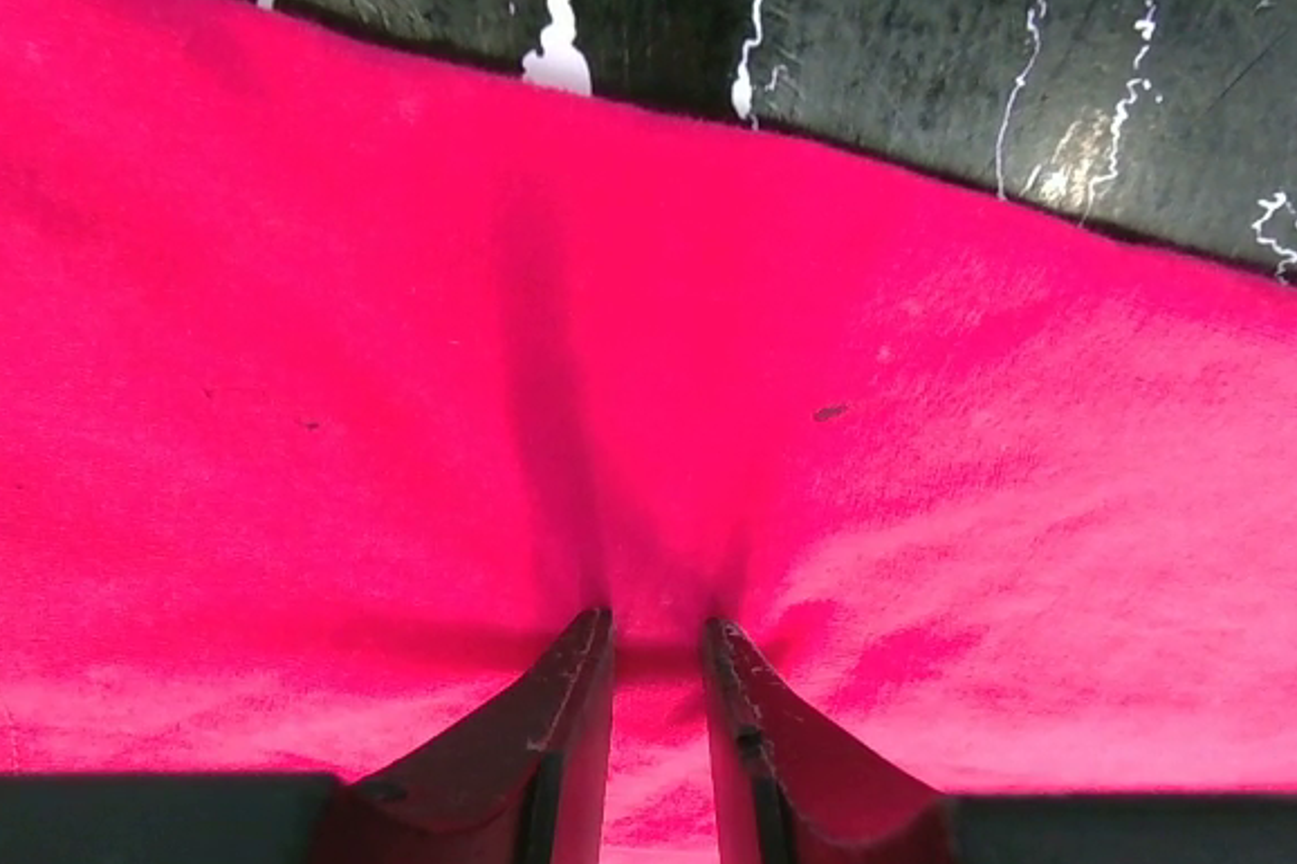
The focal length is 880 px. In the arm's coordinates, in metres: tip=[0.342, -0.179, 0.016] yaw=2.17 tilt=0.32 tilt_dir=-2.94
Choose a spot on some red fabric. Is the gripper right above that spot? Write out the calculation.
Red fabric: at (364, 360)
Spot straight below the gripper: (653, 611)
Offset right in the picture ≈ -0.041 m
Offset up in the picture ≈ 0.050 m
Picture right, in the arm's axes = (cos(yaw), sin(yaw)) = (cos(2.17), sin(2.17)) = (-0.564, 0.826)
Picture up, in the arm's axes = (-sin(yaw), cos(yaw)) = (-0.826, -0.564)
Move = offset right × picture right + offset up × picture up = -0.041 × (-0.564, 0.826) + 0.050 × (-0.826, -0.564) = (-0.018, -0.062) m
Target = tip + move = (0.342, -0.179) + (-0.018, -0.062) = (0.324, -0.241) m
Distance to move = √((-0.018)² + (-0.062)²) = 0.065 m
Lined up (within 0.02 m)? 0.065 ≥ 0.02, so no
